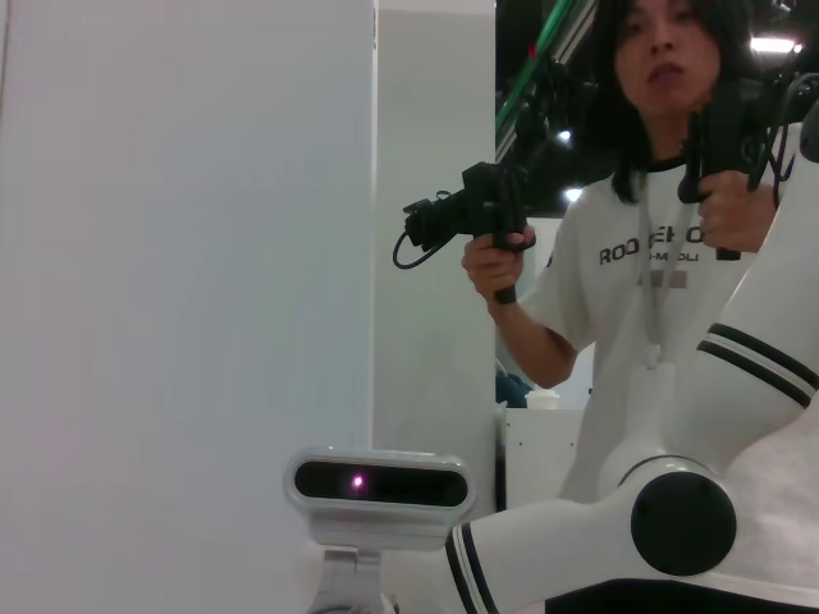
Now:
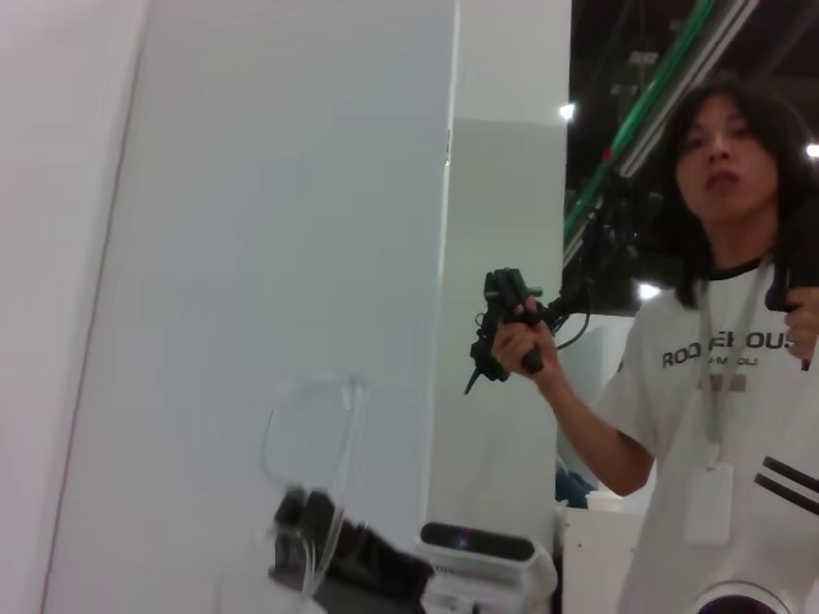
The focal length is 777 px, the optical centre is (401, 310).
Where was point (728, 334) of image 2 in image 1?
[668, 229]
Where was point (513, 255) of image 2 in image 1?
[447, 153]
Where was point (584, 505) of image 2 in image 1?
[523, 405]
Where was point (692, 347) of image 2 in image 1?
[630, 243]
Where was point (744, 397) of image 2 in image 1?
[684, 293]
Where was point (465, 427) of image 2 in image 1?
[403, 337]
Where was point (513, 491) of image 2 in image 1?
[454, 397]
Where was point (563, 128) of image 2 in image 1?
[492, 21]
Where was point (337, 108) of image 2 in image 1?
out of view
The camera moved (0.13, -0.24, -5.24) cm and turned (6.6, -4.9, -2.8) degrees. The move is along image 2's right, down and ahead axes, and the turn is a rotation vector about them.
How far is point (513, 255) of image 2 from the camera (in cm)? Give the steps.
In image 1: (447, 153)
Lens distortion: small
With the camera's turn undone = (447, 153) rotated by (-6.6, 4.9, 2.8) degrees = (518, 247)
Shift in y = 247 - 255 = -8 px, too small to triangulate
Estimated depth ≈ 211.6 cm
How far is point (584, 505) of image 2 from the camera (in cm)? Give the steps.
In image 1: (523, 405)
Lens distortion: small
With the camera's turn undone = (523, 405) rotated by (-6.6, 4.9, 2.8) degrees = (588, 508)
Shift in x = 588 - 584 = 4 px, too small to triangulate
Estimated depth ≈ 205.1 cm
